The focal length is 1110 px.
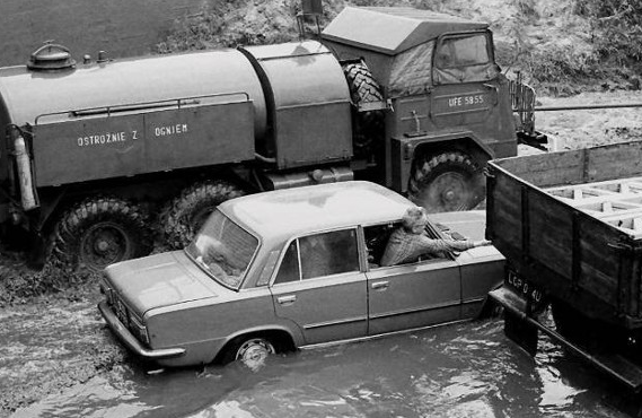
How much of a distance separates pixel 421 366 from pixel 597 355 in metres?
1.49

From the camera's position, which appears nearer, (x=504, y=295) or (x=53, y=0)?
(x=504, y=295)

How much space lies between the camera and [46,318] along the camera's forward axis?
1033 cm

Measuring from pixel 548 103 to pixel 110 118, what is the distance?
29.4 feet

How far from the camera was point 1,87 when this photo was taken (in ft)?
37.0

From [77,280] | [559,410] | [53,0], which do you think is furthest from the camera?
[53,0]

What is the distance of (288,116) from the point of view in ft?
38.7

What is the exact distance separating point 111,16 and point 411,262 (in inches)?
338

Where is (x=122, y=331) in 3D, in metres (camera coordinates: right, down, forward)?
(-1.62, 1.00, 9.05)

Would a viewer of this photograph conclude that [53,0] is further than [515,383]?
Yes

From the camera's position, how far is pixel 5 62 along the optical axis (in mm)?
15292

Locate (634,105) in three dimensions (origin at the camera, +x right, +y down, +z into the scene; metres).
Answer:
(4.29, -1.41, 15.09)

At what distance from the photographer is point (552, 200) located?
820 centimetres

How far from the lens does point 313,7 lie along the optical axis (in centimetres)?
1374

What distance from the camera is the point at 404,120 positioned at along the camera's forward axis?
40.5 ft

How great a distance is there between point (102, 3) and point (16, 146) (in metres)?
5.85

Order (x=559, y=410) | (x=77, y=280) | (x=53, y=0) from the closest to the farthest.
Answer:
1. (x=559, y=410)
2. (x=77, y=280)
3. (x=53, y=0)

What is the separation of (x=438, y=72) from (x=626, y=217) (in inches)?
174

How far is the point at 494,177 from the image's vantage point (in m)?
9.09

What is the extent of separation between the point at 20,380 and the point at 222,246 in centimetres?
196

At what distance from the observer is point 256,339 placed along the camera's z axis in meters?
8.96

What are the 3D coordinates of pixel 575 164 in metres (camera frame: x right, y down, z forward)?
(2.20, -0.38, 9.50)
